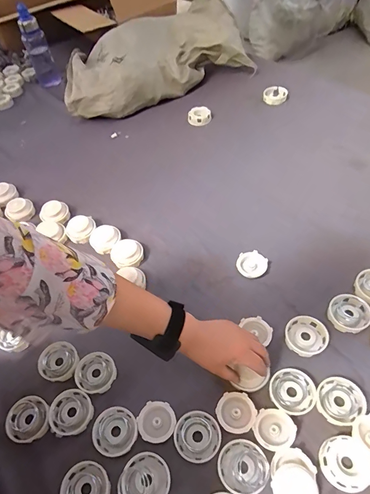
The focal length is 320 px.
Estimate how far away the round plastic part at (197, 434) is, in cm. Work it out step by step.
Opposite edges: (196, 410), (196, 464)
True span ≈ 7.4 cm
Apparent span = 464 - 410 = 54 px
Depth = focal length * true span / apparent span = 320 * 7.4 / 54 = 43.9 cm
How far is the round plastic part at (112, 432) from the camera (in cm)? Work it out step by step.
Opposite edges: (114, 406), (114, 458)
True span ≈ 7.2 cm
Apparent span = 458 - 406 = 52 px
Depth = focal length * true span / apparent span = 320 * 7.2 / 52 = 44.3 cm
